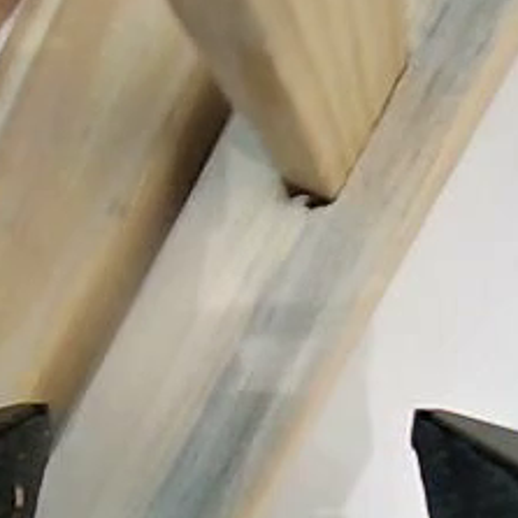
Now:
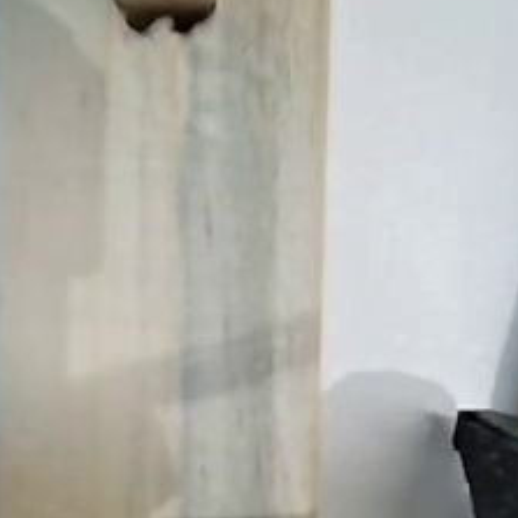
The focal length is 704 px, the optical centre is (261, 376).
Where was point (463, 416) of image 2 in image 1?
on the gripper
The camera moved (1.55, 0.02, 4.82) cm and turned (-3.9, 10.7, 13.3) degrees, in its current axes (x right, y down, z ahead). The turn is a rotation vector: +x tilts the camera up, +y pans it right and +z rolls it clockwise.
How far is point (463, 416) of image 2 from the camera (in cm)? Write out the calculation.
In image 1: it moves with the camera, so can't triangulate
Depth ≈ 9.6 cm
